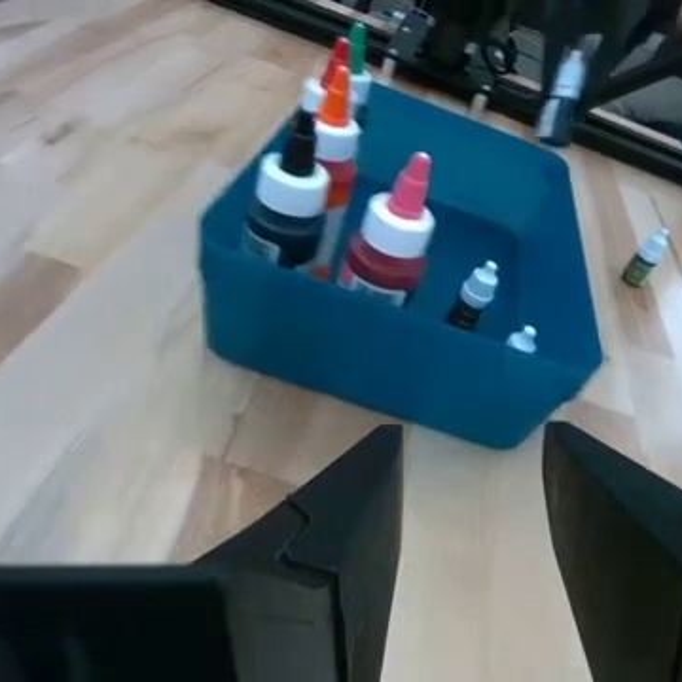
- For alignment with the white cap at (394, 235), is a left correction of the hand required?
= yes
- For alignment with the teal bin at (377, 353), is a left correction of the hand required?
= yes
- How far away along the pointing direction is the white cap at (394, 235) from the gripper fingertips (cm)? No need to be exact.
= 15
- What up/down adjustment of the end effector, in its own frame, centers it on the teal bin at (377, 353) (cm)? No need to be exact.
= 4 down
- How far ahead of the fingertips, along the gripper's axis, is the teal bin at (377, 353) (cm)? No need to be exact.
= 16
